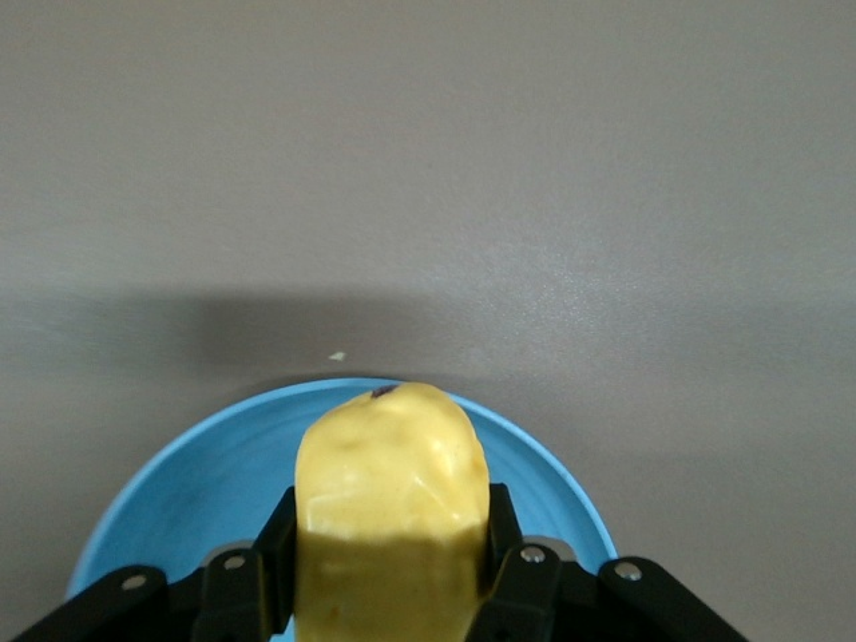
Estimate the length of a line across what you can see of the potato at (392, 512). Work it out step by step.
True span ≈ 4.8 cm
Endpoints: (296, 512), (488, 512)
Span in the image = 488 - 296 = 192 px
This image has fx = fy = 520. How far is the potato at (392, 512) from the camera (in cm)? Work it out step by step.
Distance = focal length * true span / span in the image = 520 * 4.8 / 192 = 13.0 cm
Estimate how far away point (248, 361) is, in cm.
19.8
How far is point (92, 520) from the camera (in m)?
0.195
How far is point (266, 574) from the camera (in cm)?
11.8
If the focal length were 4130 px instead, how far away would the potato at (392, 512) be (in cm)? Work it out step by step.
Distance = focal length * true span / span in the image = 4130 * 4.8 / 192 = 103.2 cm
